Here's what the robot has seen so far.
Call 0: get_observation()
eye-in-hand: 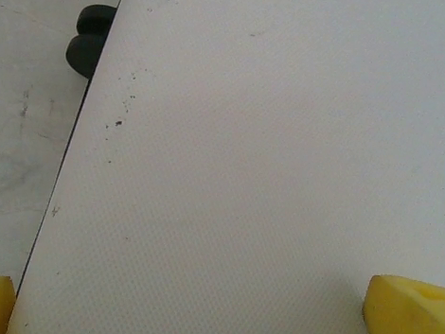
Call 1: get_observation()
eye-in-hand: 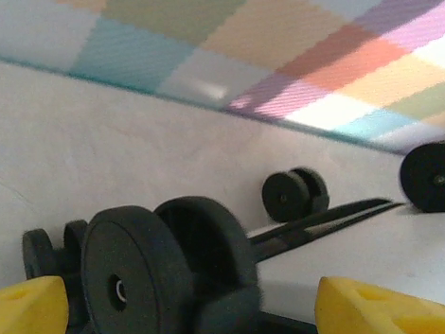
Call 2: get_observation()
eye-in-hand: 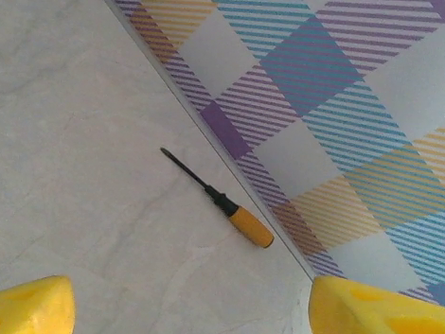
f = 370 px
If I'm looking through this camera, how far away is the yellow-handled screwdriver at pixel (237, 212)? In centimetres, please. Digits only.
41.4
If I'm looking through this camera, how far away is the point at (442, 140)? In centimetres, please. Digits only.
40.6
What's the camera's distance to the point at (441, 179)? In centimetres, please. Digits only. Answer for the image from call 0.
11.4
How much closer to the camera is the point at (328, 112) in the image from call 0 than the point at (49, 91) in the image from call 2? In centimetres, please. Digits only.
23.1
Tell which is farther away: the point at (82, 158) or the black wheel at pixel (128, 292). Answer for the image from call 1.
point at (82, 158)
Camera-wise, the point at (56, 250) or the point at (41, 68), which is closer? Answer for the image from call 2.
point at (56, 250)
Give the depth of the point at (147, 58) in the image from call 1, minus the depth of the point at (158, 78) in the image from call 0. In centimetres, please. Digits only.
22.4
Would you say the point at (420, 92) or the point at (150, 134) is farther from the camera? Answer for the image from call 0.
point at (420, 92)
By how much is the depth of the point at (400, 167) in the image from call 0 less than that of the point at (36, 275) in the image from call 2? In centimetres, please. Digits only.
15.9
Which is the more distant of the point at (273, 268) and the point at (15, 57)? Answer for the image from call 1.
point at (15, 57)
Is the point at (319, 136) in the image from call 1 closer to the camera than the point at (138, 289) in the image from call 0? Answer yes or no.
No
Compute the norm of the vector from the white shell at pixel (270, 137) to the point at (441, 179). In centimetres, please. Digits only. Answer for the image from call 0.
5.3
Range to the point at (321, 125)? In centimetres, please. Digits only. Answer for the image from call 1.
50.6
